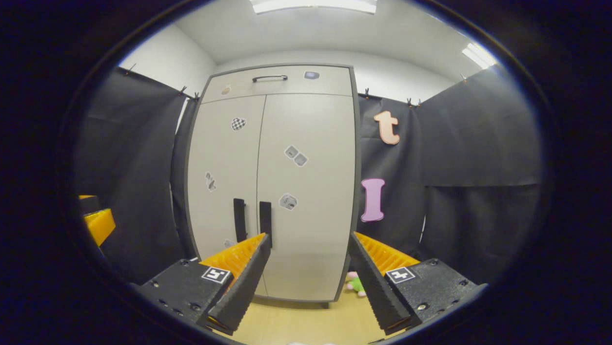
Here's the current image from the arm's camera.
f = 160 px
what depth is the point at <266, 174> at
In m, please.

0.395 metres or so.

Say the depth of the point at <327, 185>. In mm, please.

Close to 385 millimetres.

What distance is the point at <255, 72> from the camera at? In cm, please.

Roughly 42.3 centimetres from the viewpoint.

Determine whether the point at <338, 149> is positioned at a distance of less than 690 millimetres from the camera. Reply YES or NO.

YES

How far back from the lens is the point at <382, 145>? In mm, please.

About 929 millimetres from the camera.

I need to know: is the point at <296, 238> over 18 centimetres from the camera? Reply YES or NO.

YES

